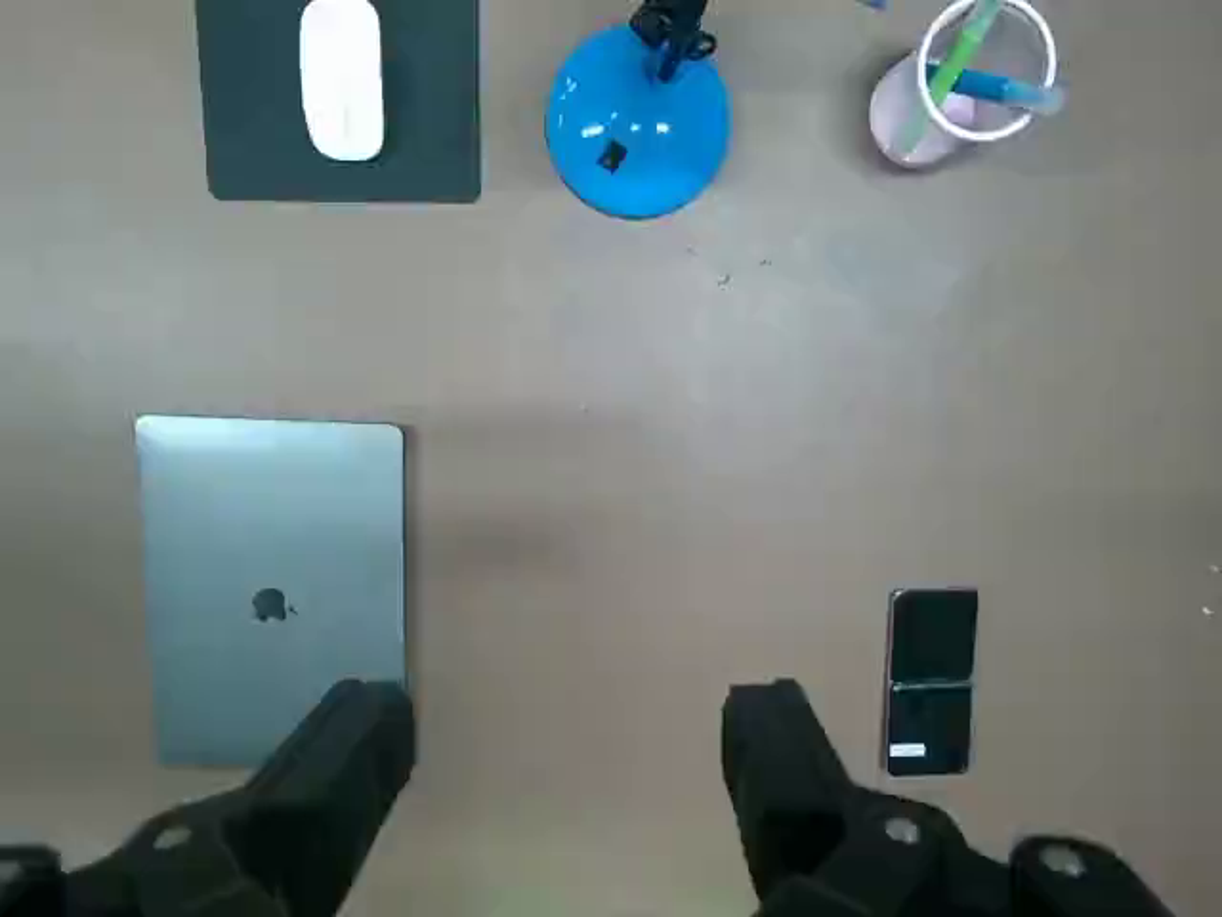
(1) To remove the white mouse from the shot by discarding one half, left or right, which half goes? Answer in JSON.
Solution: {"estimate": "left"}
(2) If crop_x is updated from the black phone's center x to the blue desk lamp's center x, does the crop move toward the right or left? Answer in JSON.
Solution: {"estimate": "left"}
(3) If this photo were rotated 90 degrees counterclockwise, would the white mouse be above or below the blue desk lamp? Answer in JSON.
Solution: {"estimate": "below"}
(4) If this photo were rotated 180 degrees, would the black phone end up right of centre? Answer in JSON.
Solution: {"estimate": "no"}
